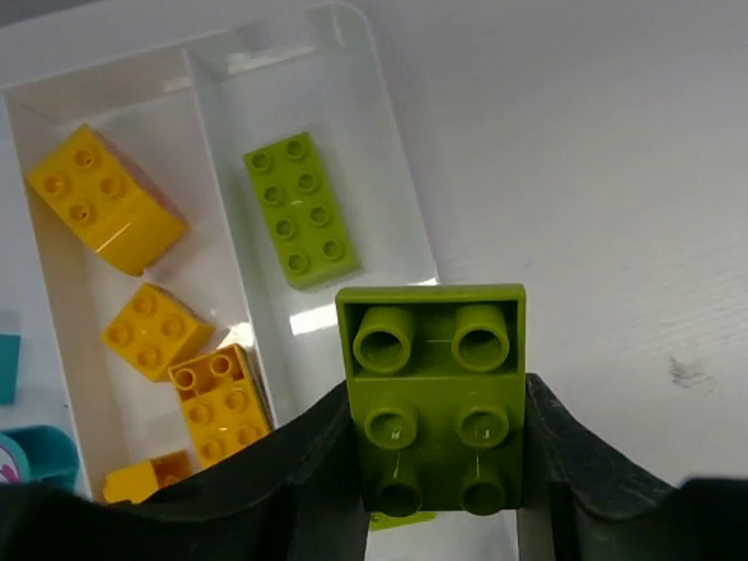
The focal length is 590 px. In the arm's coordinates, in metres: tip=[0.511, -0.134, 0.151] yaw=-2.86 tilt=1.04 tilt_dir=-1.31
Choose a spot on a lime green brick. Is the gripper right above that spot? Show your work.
Lime green brick: pixel (435, 383)
Spot straight below the gripper: (442, 383)
Error right in the image ~ -0.001 m
Error up in the image ~ -0.001 m
Image right, in the arm's axes = (cos(yaw), sin(yaw)) = (cos(-2.86), sin(-2.86)) = (-0.961, -0.278)
Image up, in the arm's axes = (-sin(yaw), cos(yaw)) = (0.278, -0.961)
Move = error right * image right + error up * image up = -0.001 * (-0.961, -0.278) + (-0.001) * (0.278, -0.961) = (0.001, 0.001) m
Target = tip + move = (0.511, -0.134) + (0.001, 0.001) = (0.512, -0.133) m
Distance to move = sqrt(0.001**2 + 0.001**2) = 0.001 m
Lined up (within 0.02 m)? 0.001 < 0.02, so yes
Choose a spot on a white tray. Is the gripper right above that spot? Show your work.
White tray: pixel (398, 156)
Spot straight below the gripper: (442, 383)
Error right in the image ~ -0.023 m
Error up in the image ~ 0.112 m
Image right, in the arm's axes = (cos(yaw), sin(yaw)) = (cos(-2.86), sin(-2.86)) = (-0.961, -0.278)
Image up, in the arm's axes = (-sin(yaw), cos(yaw)) = (0.278, -0.961)
Move = error right * image right + error up * image up = -0.023 * (-0.961, -0.278) + 0.112 * (0.278, -0.961) = (0.053, -0.101) m
Target = tip + move = (0.511, -0.134) + (0.053, -0.101) = (0.564, -0.235) m
Distance to move = sqrt(0.053**2 + (-0.101)**2) = 0.114 m
Lined up (within 0.02 m)? 0.114 >= 0.02, so no
